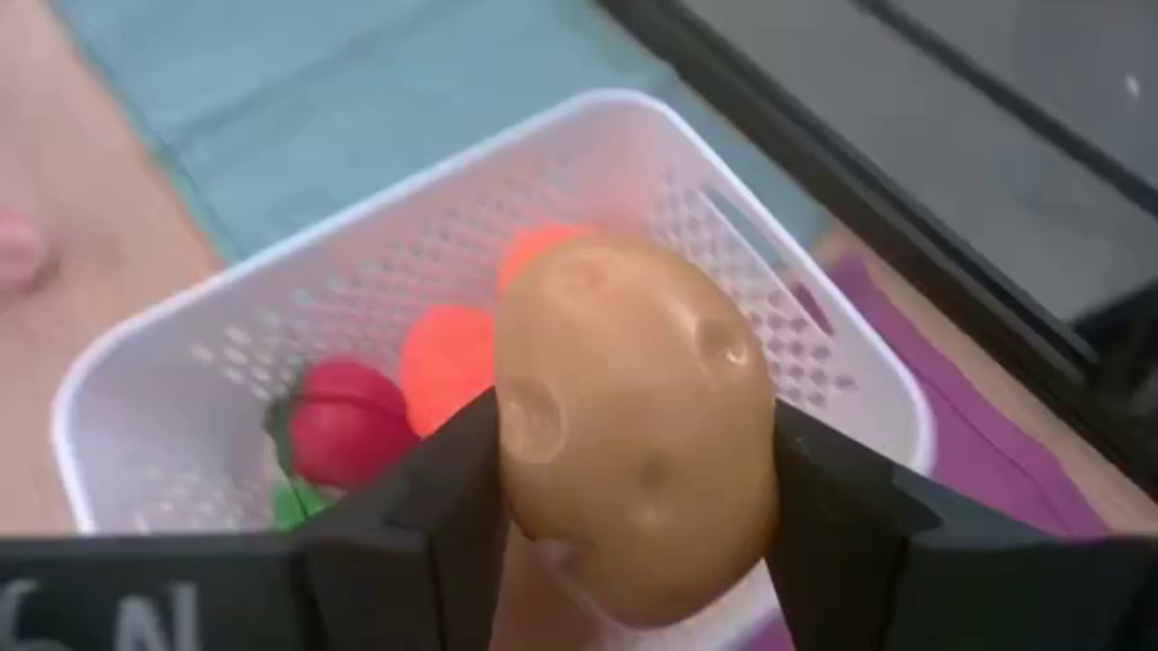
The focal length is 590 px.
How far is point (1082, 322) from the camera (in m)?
0.252
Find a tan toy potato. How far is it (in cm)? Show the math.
Pixel: (634, 382)
Opposite edges: (499, 438), (772, 421)
Apparent size = sqrt((772 - 499)^2 + (438 - 421)^2) = 274 px
Physical size ≈ 3.9 cm
Distance = focal length * physical size / apparent size = 590 * 3.9 / 274 = 8.4 cm
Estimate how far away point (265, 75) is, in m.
0.303
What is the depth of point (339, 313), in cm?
20.0
